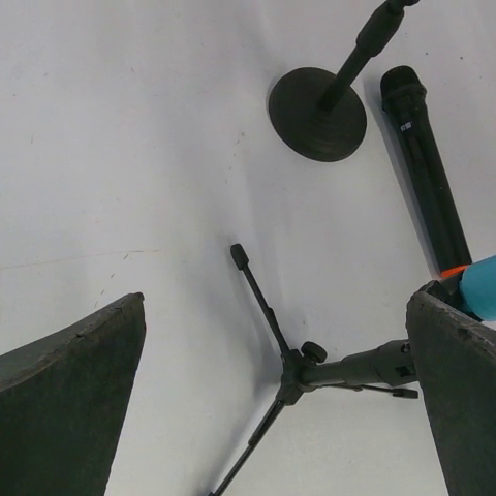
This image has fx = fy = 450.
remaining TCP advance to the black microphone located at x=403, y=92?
35.6 centimeters
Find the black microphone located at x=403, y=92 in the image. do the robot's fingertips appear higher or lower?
lower
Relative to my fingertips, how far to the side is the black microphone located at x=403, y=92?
13.6 centimeters right
